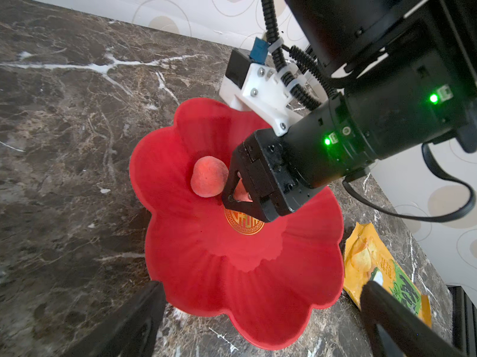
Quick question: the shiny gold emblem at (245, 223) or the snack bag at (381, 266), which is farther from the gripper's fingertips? The snack bag
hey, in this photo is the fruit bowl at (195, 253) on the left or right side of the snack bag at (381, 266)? Left
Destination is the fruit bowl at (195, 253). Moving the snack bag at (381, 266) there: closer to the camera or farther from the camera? Closer
